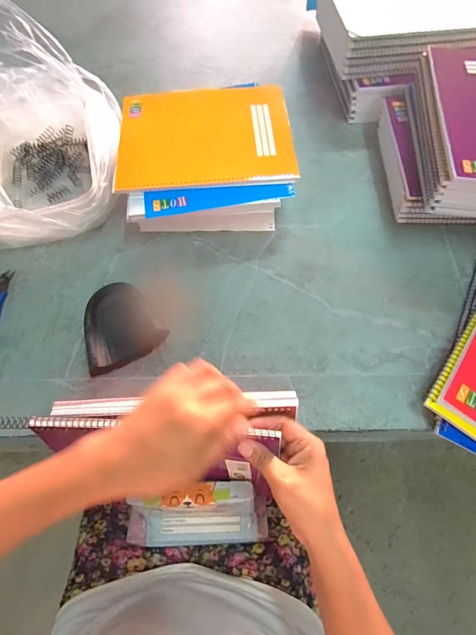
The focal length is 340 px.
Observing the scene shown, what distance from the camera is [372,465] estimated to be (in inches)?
45.42

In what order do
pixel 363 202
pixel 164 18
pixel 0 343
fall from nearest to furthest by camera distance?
pixel 0 343, pixel 363 202, pixel 164 18

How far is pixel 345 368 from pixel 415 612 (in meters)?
1.03

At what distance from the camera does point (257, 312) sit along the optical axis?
436 millimetres

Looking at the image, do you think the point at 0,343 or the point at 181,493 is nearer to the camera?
the point at 181,493

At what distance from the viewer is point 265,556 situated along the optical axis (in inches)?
17.21

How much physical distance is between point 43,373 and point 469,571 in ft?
4.36

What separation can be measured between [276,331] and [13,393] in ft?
1.08

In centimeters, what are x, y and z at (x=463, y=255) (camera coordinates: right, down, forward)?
(31.6, -8.7, 46.9)

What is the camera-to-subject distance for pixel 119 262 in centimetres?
48.0

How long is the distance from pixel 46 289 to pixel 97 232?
10.7 cm

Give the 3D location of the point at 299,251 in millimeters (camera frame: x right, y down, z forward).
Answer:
(88, -93, 478)

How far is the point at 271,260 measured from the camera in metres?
0.47

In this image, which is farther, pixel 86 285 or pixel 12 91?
pixel 12 91

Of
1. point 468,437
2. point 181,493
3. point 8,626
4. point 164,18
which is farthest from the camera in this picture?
point 8,626

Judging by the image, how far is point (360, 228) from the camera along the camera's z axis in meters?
0.48

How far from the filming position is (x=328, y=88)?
0.65m

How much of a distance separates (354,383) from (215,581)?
11.58 inches

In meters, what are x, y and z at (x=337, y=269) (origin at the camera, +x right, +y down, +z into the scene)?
(0.137, -0.066, 0.460)

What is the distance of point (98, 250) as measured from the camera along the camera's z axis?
484 mm

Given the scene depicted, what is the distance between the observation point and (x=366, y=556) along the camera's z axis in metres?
1.09

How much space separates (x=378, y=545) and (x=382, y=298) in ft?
3.36

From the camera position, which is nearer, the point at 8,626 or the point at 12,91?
the point at 12,91
